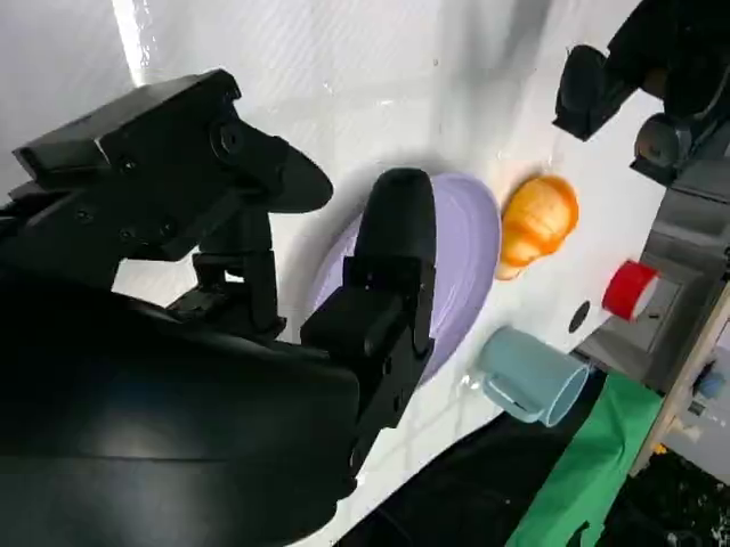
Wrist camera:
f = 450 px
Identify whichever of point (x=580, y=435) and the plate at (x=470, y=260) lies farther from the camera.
Point (x=580, y=435), I'd say.
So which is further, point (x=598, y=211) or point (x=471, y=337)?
It would be point (x=598, y=211).
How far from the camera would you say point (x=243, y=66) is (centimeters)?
Depth: 19.9 cm.
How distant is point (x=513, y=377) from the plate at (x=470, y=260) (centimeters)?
I'd say 17.6 cm.
